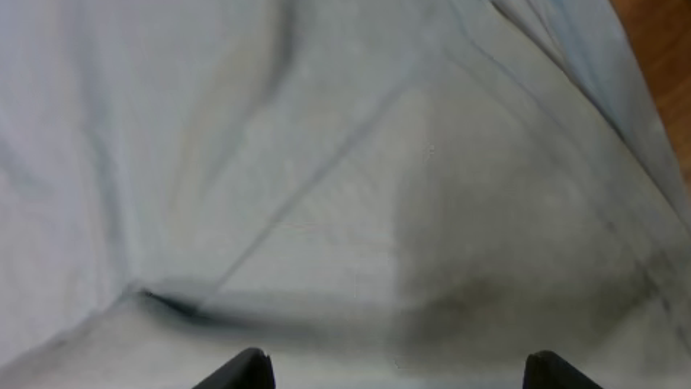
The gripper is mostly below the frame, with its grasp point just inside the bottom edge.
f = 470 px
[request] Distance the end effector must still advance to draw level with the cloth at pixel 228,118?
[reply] approximately 8.1 cm
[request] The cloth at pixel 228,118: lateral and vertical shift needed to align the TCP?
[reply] left by 5.6 cm and up by 3.2 cm
